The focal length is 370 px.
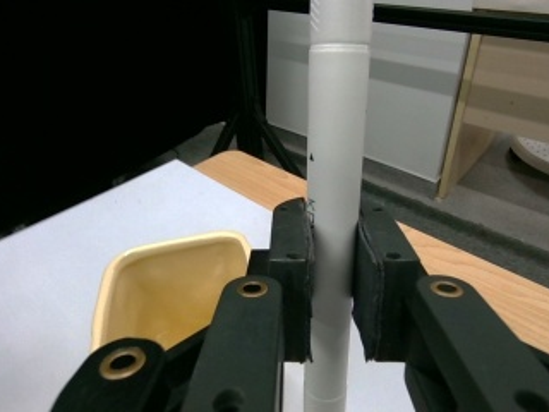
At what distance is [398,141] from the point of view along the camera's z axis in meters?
1.423

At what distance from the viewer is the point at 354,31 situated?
0.073 meters

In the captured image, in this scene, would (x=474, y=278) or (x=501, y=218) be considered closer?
(x=474, y=278)

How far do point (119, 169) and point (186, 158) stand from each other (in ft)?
1.316

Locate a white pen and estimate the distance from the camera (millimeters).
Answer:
(337, 172), 83 millimeters

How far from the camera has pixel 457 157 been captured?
1.349 meters

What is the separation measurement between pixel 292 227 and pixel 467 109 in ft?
4.362

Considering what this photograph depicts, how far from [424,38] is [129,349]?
4.427ft

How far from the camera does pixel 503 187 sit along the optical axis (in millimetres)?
1467

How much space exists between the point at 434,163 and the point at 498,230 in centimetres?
32.6

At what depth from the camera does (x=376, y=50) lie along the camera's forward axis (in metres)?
1.303

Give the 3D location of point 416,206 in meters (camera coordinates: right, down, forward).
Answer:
(0.548, 0.003, 1.413)

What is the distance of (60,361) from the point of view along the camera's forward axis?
0.292 m

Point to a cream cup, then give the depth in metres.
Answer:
(165, 285), 0.239 metres

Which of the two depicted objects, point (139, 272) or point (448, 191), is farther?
point (448, 191)

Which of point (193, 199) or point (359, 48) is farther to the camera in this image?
point (193, 199)

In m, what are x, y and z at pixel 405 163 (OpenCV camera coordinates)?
(0.523, -0.168, 1.455)

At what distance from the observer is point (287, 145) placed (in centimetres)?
183.9

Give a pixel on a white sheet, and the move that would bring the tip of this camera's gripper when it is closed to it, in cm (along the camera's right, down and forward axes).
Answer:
(38,277), offset (-24.1, 6.2, 25.7)

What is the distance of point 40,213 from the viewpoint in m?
1.381
